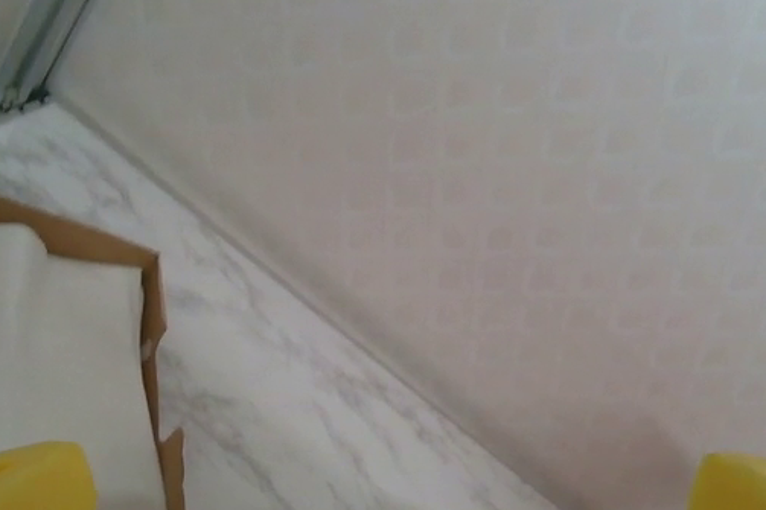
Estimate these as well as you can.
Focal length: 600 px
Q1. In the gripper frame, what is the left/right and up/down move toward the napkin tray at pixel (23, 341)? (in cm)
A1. 22.3 cm left, 12.8 cm down

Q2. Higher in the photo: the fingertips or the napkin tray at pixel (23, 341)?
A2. the napkin tray at pixel (23, 341)

